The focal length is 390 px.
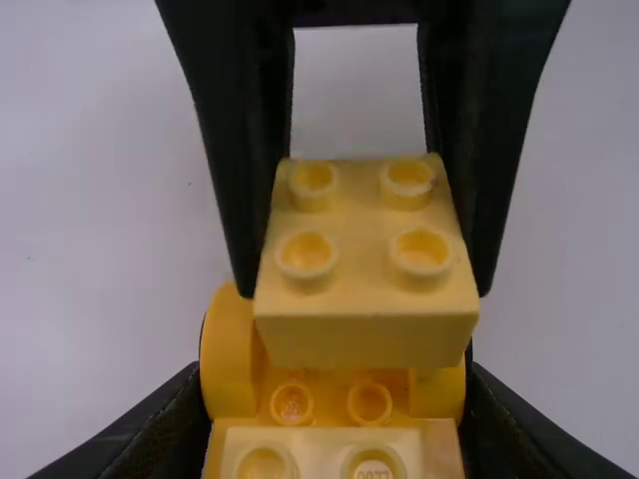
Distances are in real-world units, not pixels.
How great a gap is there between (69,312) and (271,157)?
0.320 ft

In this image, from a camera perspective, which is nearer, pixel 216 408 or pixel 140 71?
pixel 216 408

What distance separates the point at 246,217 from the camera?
63 millimetres

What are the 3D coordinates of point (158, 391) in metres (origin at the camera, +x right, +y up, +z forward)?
(-0.033, -0.029, 0.075)

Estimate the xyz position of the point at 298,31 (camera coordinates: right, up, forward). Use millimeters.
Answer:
(-19, 132, 242)

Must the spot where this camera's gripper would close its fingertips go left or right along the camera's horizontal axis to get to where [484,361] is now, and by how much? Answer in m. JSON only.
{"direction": "right", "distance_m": 0.043}

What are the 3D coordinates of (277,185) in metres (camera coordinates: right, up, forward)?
(-0.010, 0.011, 0.075)

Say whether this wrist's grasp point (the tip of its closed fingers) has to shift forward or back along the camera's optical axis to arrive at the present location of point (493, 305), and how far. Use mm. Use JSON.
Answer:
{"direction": "forward", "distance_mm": 24}

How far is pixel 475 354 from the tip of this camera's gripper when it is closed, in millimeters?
44

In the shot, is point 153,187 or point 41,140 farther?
point 41,140

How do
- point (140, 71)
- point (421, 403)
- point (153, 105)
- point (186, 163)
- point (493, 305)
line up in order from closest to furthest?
point (421, 403)
point (493, 305)
point (186, 163)
point (153, 105)
point (140, 71)

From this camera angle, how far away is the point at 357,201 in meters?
0.070

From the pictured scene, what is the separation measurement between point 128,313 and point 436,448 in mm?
101

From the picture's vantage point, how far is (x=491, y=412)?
72mm

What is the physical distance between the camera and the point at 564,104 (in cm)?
17.8

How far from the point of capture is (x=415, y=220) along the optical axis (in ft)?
0.219

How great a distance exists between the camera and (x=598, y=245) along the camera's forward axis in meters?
0.129

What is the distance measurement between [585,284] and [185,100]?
0.643ft

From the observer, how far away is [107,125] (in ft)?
0.635

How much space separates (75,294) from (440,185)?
0.125 meters

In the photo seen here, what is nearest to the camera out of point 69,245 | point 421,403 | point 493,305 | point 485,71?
point 485,71

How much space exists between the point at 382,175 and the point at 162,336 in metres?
0.088

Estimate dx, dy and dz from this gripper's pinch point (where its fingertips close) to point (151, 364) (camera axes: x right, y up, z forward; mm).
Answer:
(-53, -1, 19)

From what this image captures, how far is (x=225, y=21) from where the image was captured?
0.179 ft

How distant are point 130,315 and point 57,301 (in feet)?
0.092

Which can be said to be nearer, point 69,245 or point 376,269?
point 376,269

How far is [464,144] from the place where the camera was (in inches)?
2.47
